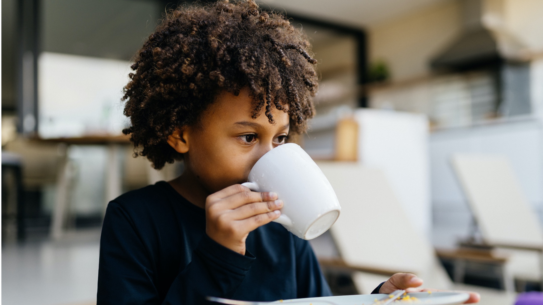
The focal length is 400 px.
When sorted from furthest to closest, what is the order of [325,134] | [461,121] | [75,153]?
[461,121]
[75,153]
[325,134]

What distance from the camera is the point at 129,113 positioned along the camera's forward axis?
2.30 ft

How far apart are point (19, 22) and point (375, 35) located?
5.43 m

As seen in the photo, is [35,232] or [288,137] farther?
[35,232]

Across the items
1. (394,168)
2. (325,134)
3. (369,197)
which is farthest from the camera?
(325,134)

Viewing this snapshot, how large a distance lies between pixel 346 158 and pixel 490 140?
285cm

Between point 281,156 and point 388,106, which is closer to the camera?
point 281,156

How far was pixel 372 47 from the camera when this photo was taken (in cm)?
718

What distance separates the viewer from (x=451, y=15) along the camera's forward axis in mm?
5977

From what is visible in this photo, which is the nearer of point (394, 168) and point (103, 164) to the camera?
point (394, 168)

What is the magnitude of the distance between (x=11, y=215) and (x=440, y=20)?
20.7 ft

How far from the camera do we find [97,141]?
3545 millimetres

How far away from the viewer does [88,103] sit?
188 inches

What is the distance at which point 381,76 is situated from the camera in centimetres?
670

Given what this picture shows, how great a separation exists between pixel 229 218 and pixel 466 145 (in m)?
4.82

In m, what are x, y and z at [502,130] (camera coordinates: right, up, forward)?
(2.53, 0.24, 4.35)

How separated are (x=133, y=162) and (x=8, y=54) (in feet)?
9.62

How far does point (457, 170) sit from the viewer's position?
2.45 metres

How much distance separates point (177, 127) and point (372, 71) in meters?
6.60

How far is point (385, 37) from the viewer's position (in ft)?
22.7

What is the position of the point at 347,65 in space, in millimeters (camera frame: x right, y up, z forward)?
(1401, 1598, 7301)

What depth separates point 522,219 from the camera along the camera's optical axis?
2395 millimetres

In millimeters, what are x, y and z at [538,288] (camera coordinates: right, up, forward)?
(1231, -628, 1829)
